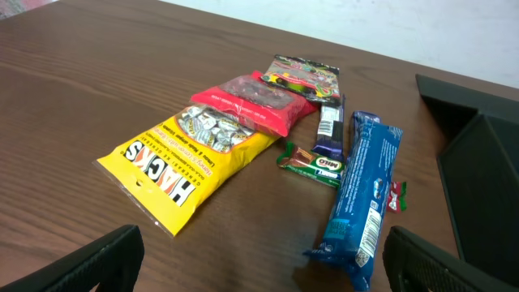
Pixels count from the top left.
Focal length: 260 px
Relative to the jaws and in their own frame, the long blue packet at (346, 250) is 7 cm to the right, 9 cm down and 7 cm forward.
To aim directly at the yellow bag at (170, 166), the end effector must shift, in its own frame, down.
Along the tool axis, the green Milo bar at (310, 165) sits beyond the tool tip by 18 cm.
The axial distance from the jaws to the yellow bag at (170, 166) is 14 cm.
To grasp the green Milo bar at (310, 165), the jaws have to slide right.
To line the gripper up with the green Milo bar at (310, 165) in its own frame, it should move 5 cm to the right and 7 cm down.
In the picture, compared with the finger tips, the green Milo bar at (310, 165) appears higher.
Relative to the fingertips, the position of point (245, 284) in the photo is lower.
